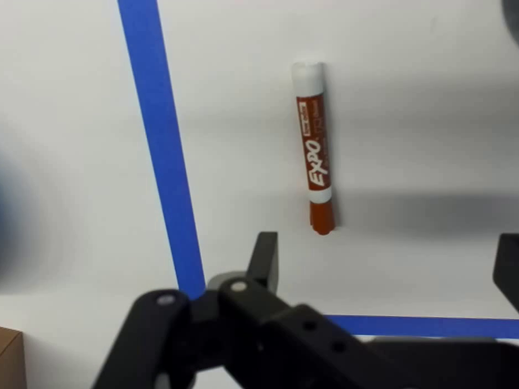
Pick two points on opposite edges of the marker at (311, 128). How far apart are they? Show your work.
Actual size ≈ 12.2 cm
Endpoints: (306, 63), (321, 234)
Apparent size = √((321 − 306)² + (234 − 63)²) = 172 px
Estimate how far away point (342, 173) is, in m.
0.291
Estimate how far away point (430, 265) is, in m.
0.328
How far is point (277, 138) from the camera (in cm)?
28.0
